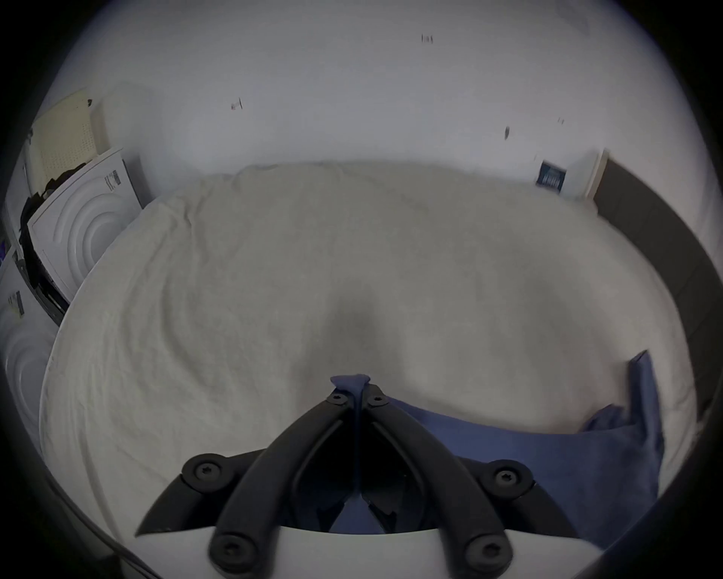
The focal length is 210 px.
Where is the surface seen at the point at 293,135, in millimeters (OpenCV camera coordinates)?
(-235, -538, 593)

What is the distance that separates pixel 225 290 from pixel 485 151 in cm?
90.3

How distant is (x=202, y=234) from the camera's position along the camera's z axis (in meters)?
0.333

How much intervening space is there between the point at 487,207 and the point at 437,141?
391 mm

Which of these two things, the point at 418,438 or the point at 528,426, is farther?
the point at 528,426

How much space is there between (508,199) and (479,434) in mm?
585

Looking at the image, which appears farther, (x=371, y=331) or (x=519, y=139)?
(x=519, y=139)

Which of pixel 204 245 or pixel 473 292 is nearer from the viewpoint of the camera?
pixel 473 292

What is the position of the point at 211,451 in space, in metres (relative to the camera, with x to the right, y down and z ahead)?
(-0.130, 0.139, 0.120)

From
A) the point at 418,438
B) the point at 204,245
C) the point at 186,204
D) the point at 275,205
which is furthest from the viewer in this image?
the point at 186,204

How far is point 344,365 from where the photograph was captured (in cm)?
18.4

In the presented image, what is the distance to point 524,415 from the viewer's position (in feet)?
0.467

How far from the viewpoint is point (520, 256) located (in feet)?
0.956

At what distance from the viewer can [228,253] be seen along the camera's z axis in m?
0.288

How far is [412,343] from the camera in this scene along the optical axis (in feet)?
0.651

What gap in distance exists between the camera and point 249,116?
520 mm

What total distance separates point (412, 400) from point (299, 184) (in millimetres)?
505

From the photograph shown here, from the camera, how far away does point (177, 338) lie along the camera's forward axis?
7.42 inches

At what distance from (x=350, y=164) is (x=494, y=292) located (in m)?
0.559

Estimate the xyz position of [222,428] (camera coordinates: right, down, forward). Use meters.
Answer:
(-0.122, 0.121, 0.136)

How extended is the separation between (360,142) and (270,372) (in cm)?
73.9

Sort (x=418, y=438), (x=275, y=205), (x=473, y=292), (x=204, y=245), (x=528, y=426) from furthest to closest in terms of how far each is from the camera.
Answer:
1. (x=275, y=205)
2. (x=204, y=245)
3. (x=473, y=292)
4. (x=528, y=426)
5. (x=418, y=438)

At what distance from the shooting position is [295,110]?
52.7 cm
